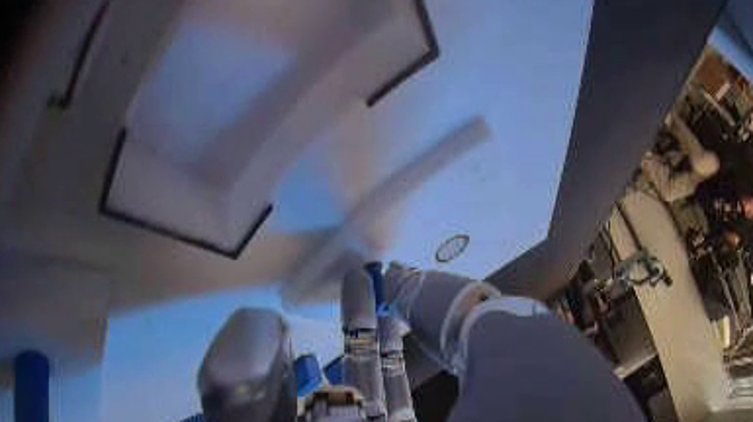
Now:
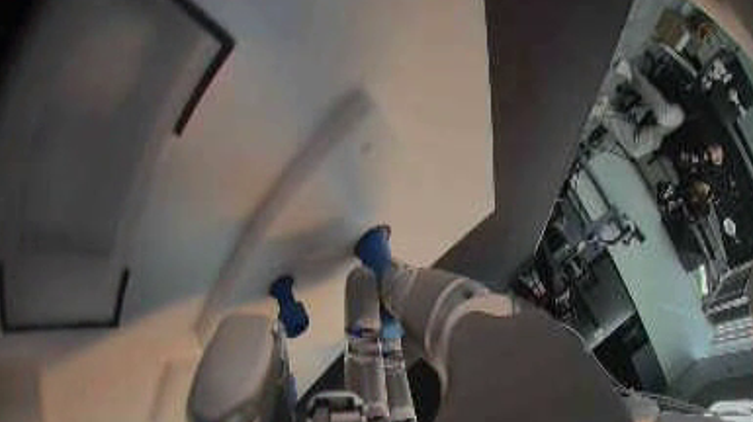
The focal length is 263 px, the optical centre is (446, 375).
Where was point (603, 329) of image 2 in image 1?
[623, 367]
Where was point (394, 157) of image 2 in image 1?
[486, 179]
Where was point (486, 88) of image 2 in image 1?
[565, 136]
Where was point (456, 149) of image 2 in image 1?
[531, 182]
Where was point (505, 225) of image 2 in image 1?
[550, 254]
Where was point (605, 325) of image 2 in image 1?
[625, 364]
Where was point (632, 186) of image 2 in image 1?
[663, 229]
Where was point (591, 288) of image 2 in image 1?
[615, 325]
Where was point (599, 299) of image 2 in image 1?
[622, 338]
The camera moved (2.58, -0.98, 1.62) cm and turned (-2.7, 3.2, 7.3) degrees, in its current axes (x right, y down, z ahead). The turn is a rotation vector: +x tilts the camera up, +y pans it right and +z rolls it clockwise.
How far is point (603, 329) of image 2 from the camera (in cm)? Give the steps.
Same point in image 1: (623, 367)
Lens distortion: too large to triangulate
Estimated depth ≈ 128.0 cm
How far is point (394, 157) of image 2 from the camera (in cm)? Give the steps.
Same point in image 1: (486, 179)
Lens distortion: too large to triangulate
Estimated depth ≈ 9.8 cm
